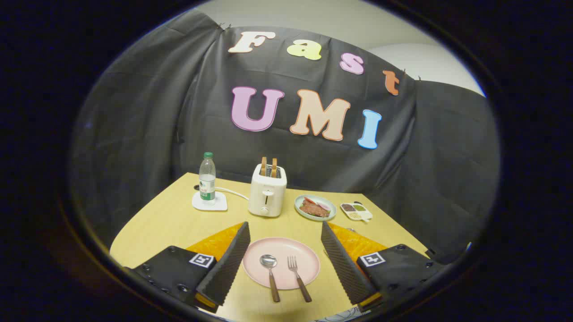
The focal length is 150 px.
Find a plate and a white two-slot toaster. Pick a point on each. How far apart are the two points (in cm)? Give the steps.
Plate: pixel (299, 202), depth ≈ 64.6 cm
White two-slot toaster: pixel (267, 186), depth ≈ 46.6 cm
Gap in the image plane ≈ 16.2 cm
Depth gap = 64.6 - 46.6 = 18.0 cm
Straight-line distance = √(gap in the image plane² + depth gap²) = √(16.2² + 18.0²) = 24.2 cm
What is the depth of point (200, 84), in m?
0.649
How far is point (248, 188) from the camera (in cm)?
69.5
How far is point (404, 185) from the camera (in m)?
0.878
